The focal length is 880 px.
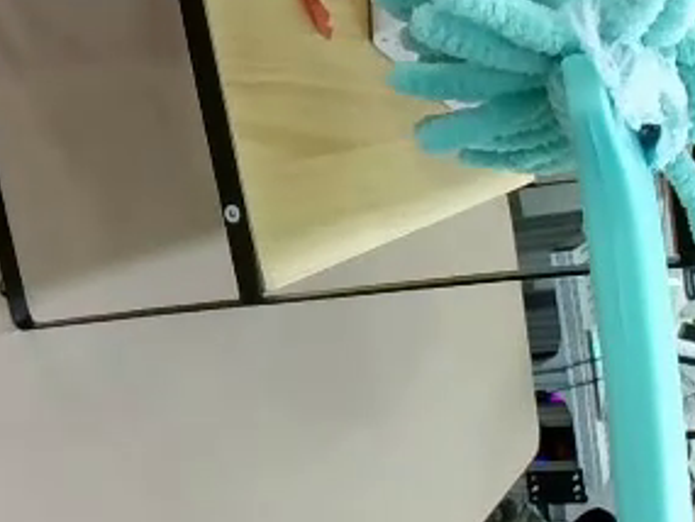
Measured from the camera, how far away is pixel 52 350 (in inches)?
21.57

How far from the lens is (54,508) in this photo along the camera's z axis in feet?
1.716

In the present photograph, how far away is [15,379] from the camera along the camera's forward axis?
0.507 m

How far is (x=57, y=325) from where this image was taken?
1.795ft

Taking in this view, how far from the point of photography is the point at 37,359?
0.533 meters
